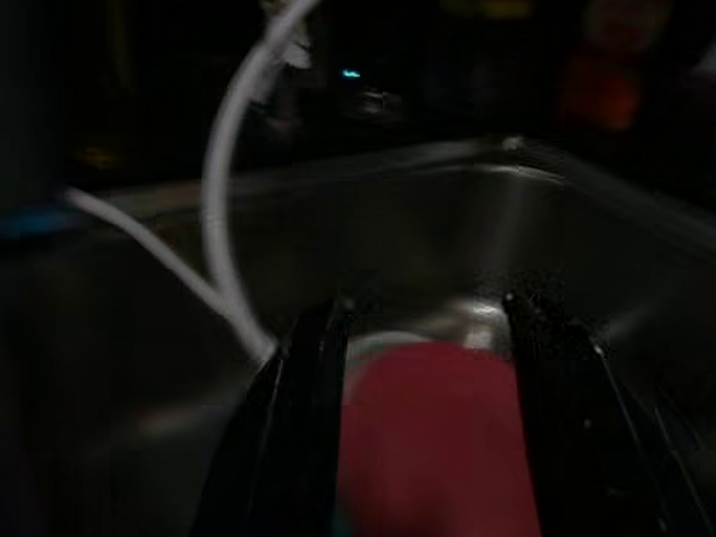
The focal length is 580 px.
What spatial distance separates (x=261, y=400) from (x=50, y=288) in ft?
1.12

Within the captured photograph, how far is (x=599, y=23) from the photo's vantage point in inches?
22.54

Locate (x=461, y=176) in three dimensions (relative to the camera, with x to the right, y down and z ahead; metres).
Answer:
(0.105, -0.094, 0.576)

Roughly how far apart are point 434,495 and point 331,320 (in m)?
0.29

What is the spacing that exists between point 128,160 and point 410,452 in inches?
11.42

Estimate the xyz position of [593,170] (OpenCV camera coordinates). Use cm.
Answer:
(23.5, -9.8, 55.9)

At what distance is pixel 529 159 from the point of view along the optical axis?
0.60 metres

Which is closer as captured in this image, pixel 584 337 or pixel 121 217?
pixel 584 337

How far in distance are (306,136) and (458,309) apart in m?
0.25

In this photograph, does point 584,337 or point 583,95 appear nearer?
point 584,337

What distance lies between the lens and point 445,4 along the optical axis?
57.5 centimetres

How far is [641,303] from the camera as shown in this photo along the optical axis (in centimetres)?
51.7

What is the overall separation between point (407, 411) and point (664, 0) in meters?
0.48

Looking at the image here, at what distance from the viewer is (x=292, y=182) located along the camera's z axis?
0.48 m

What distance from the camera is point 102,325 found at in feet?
1.32

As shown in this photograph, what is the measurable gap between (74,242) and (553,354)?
370 millimetres

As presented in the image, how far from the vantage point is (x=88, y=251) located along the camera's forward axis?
390 mm

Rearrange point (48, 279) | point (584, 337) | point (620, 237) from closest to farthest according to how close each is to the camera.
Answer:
point (584, 337) → point (48, 279) → point (620, 237)

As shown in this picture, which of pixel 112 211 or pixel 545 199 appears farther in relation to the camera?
pixel 545 199

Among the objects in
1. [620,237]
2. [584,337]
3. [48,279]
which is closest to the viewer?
[584,337]

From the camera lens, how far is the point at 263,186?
1.525ft

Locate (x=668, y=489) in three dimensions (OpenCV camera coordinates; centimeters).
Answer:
(3.6, 2.6, 6.6)

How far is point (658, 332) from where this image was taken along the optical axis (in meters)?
0.51
